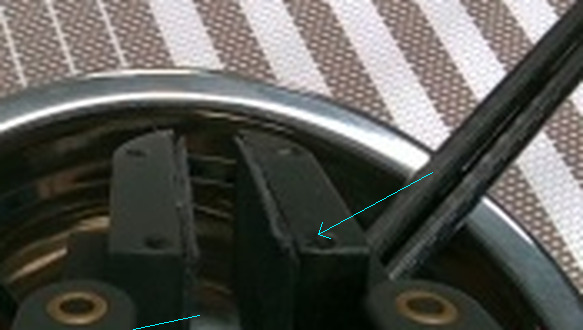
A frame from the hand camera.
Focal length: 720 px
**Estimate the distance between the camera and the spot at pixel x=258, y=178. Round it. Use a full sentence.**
From where the picture was taken, the spot at pixel x=258, y=178 is about 0.09 m away.

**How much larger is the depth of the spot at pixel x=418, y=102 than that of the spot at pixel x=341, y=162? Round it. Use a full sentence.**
With the spot at pixel x=341, y=162 set to zero depth, the spot at pixel x=418, y=102 sits at 0.07 m.

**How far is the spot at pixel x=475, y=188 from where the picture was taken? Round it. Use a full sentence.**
The depth of the spot at pixel x=475, y=188 is 0.10 m.

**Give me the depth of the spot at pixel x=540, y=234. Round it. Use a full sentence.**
The depth of the spot at pixel x=540, y=234 is 0.18 m.

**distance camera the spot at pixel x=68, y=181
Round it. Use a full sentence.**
The z-distance from the camera to the spot at pixel x=68, y=181 is 0.11 m.

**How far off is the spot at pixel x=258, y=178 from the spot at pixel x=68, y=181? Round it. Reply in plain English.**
Straight-line distance, the spot at pixel x=68, y=181 to the spot at pixel x=258, y=178: 0.03 m.

